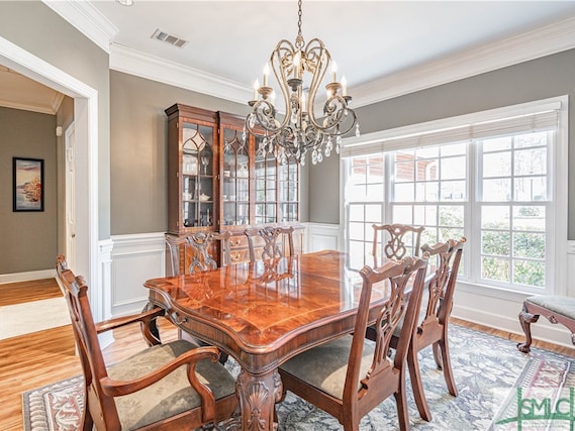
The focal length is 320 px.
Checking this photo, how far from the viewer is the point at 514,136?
328 centimetres

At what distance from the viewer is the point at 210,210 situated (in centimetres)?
380

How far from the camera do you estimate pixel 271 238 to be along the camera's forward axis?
9.82 ft

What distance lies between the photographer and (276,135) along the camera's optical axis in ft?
7.25

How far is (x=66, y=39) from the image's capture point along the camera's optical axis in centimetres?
239

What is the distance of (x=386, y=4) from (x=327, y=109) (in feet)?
3.81

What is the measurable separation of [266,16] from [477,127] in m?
2.43

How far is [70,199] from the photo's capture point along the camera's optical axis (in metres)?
4.16

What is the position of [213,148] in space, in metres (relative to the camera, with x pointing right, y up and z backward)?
(-0.89, 0.80, -3.76)

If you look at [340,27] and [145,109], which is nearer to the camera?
[340,27]

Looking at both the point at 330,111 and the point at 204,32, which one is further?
the point at 204,32

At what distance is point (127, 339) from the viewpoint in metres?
2.90

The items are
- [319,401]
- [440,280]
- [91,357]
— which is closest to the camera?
[91,357]

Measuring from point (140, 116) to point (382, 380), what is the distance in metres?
3.42

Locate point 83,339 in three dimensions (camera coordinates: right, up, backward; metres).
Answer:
(-0.79, -0.48, -1.18)

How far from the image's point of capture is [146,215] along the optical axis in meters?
3.52

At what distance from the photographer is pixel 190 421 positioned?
128cm

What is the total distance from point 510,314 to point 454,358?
1094 millimetres

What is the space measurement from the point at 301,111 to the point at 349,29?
1268 mm

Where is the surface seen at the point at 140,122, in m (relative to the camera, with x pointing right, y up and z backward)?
(-1.65, 1.04, -3.46)

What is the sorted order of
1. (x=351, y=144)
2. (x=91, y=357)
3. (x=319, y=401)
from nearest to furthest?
1. (x=91, y=357)
2. (x=319, y=401)
3. (x=351, y=144)

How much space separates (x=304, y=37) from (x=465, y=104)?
1905mm

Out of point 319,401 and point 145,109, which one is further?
point 145,109
